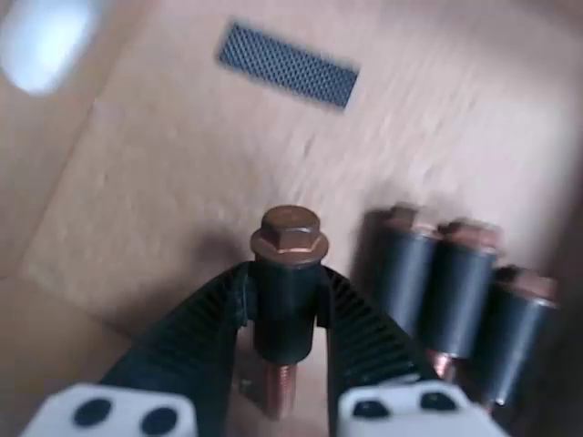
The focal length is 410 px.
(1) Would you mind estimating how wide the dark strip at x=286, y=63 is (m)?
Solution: 0.017 m
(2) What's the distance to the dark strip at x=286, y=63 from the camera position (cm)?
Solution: 14.6 cm
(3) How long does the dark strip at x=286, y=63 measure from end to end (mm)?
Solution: 50 mm
